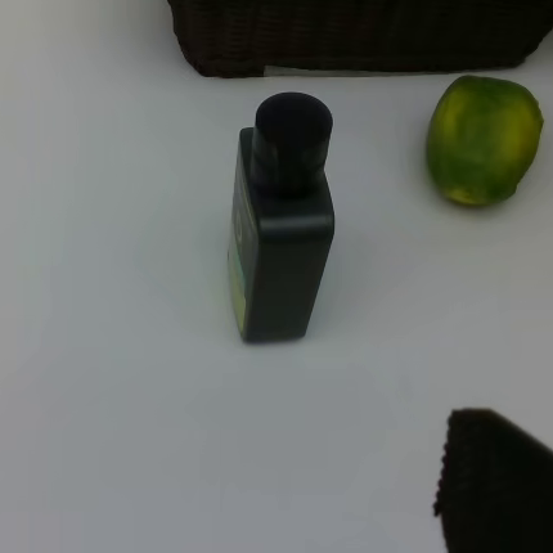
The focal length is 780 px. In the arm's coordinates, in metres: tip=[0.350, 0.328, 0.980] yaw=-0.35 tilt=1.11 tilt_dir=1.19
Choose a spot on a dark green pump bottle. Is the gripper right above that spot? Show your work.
Dark green pump bottle: at (282, 205)
Spot straight below the gripper: below the picture
Gap right in the picture ≈ 0.047 m
Gap up in the picture ≈ 0.175 m
Picture right, in the arm's axes = (cos(yaw), sin(yaw)) = (cos(-0.35), sin(-0.35)) = (0.939, -0.343)
Picture up, in the arm's axes = (-sin(yaw), cos(yaw)) = (0.343, 0.939)
Move = gap right × picture right + gap up × picture up = 0.047 × (0.939, -0.343) + 0.175 × (0.343, 0.939) = (0.104, 0.148) m
New position = tip + move = (0.350, 0.328) + (0.104, 0.148) = (0.454, 0.476) m
Length of the move = √(0.104² + 0.148²) = 0.181 m
Lined up (within 0.02 m)? 0.181 ≥ 0.02, so no
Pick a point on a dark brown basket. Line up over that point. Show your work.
Dark brown basket: at (317, 3)
Spot straight below the gripper: below the picture
Gap right in the picture ≈ 0.086 m
Gap up in the picture ≈ 0.359 m
Picture right, in the arm's axes = (cos(yaw), sin(yaw)) = (cos(-0.35), sin(-0.35)) = (0.939, -0.343)
Picture up, in the arm's axes = (-sin(yaw), cos(yaw)) = (0.343, 0.939)
Move = gap right × picture right + gap up × picture up = 0.086 × (0.939, -0.343) + 0.359 × (0.343, 0.939) = (0.204, 0.308) m
New position = tip + move = (0.350, 0.328) + (0.204, 0.308) = (0.554, 0.636) m
Length of the move = √(0.204² + 0.308²) = 0.369 m
Already lined up (within 0.02 m)? 0.369 ≥ 0.02, so no
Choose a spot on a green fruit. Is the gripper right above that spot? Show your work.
Green fruit: at (485, 125)
Spot straight below the gripper: below the picture
Gap right in the picture ≈ 0.174 m
Gap up in the picture ≈ 0.275 m
Picture right, in the arm's axes = (cos(yaw), sin(yaw)) = (cos(-0.35), sin(-0.35)) = (0.939, -0.343)
Picture up, in the arm's axes = (-sin(yaw), cos(yaw)) = (0.343, 0.939)
Move = gap right × picture right + gap up × picture up = 0.174 × (0.939, -0.343) + 0.275 × (0.343, 0.939) = (0.258, 0.199) m
New position = tip + move = (0.350, 0.328) + (0.258, 0.199) = (0.608, 0.527) m
Length of the move = √(0.258² + 0.199²) = 0.326 m
Lined up (within 0.02 m)? 0.326 ≥ 0.02, so no
